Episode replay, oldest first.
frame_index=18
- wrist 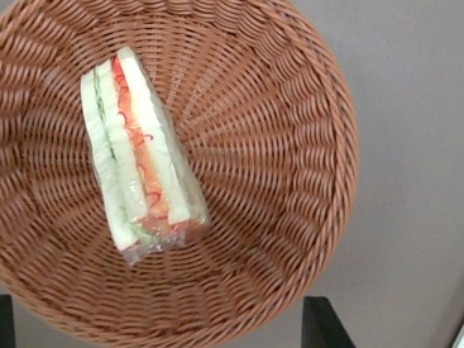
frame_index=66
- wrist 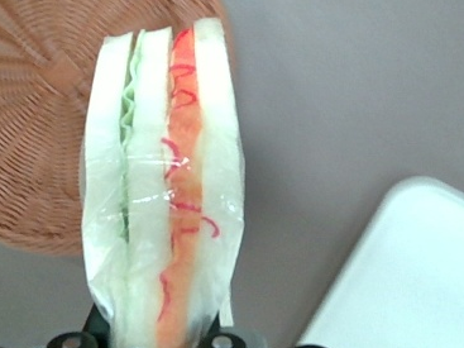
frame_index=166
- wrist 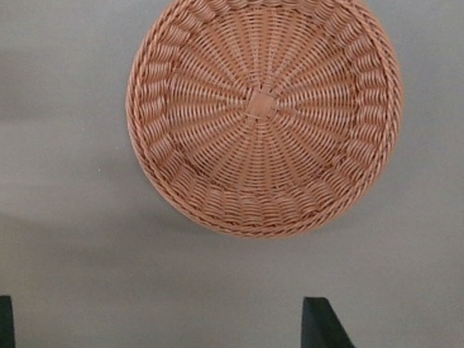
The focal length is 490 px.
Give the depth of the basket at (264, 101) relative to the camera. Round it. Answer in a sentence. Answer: The distance from the camera to the basket at (264, 101) is 56 centimetres.
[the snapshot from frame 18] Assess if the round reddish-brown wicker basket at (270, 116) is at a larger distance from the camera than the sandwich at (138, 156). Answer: Yes.
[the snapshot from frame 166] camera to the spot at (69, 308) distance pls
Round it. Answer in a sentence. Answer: From the lens, the spot at (69, 308) is about 64 centimetres away.
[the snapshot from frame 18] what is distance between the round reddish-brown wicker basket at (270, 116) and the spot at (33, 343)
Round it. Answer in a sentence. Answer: The distance separating the round reddish-brown wicker basket at (270, 116) and the spot at (33, 343) is roughly 29 centimetres.
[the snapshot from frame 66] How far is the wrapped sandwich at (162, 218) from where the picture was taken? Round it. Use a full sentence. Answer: The distance from the camera to the wrapped sandwich at (162, 218) comes out to 15 centimetres.
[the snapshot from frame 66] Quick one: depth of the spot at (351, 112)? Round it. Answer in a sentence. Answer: The distance between the lens and the spot at (351, 112) is 43 centimetres.
